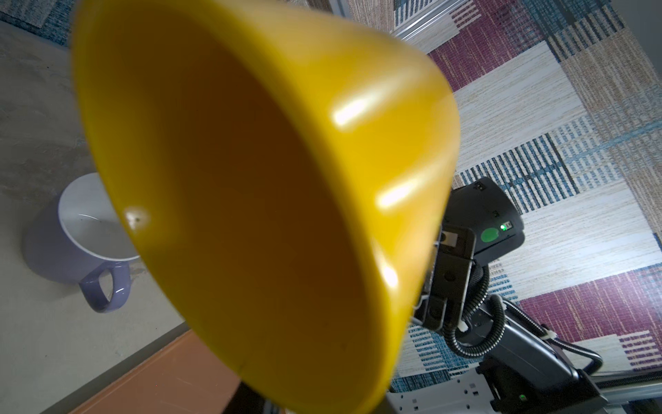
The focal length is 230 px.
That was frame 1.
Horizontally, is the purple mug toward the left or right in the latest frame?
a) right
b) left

b) left

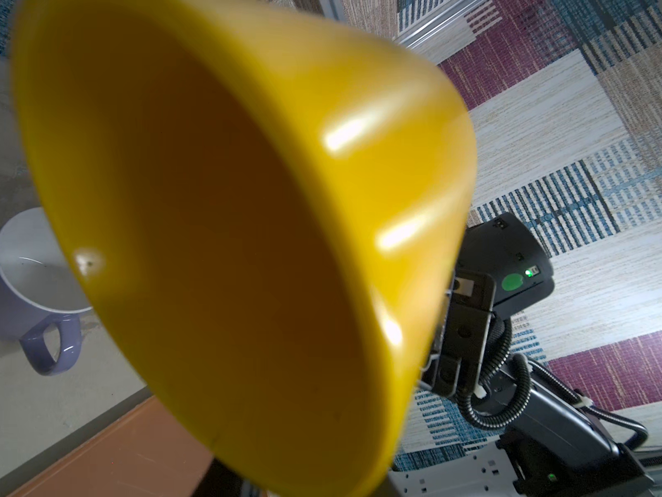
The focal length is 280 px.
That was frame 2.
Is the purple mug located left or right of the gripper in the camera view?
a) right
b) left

b) left

